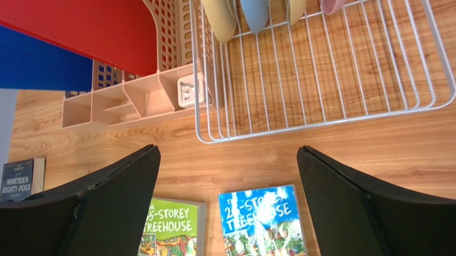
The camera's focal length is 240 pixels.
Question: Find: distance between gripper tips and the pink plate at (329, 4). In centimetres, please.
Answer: approx. 31.5 centimetres

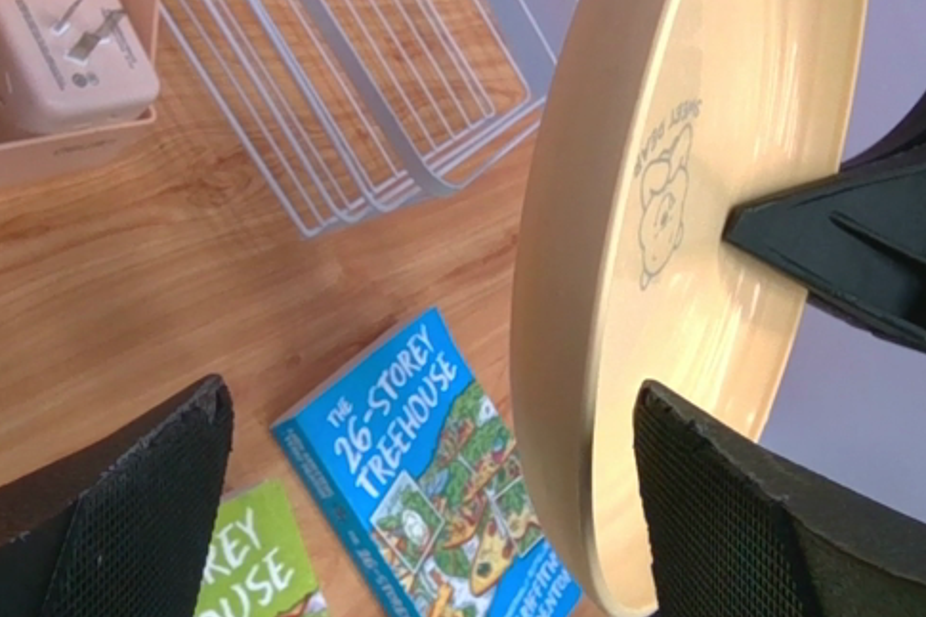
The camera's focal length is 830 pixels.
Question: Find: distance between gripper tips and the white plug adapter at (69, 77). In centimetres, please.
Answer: approx. 24.9 centimetres

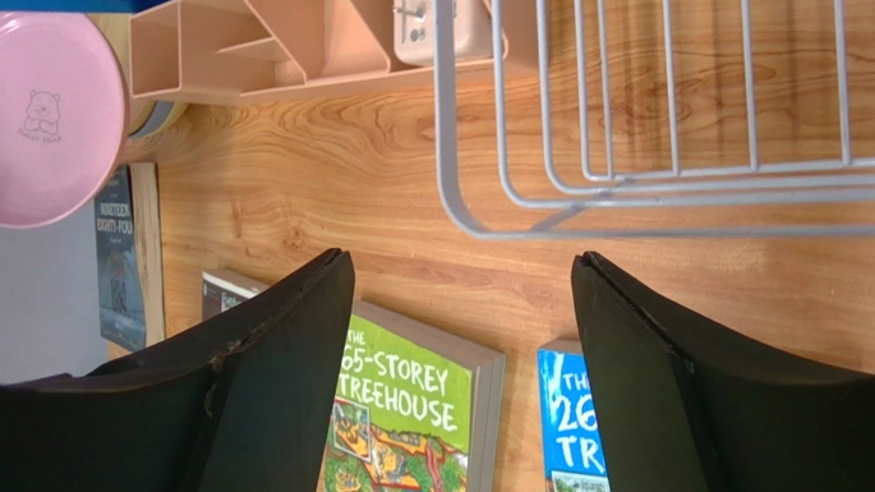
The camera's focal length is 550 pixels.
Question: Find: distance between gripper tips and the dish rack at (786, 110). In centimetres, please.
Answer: approx. 17.5 centimetres

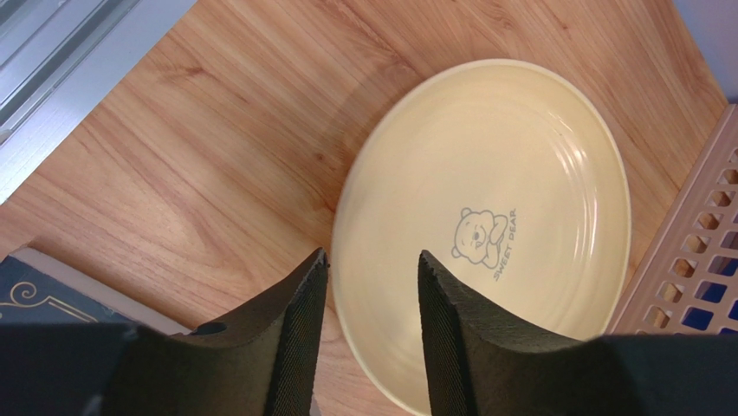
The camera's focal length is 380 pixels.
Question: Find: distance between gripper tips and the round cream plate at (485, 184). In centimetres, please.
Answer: approx. 10.5 centimetres

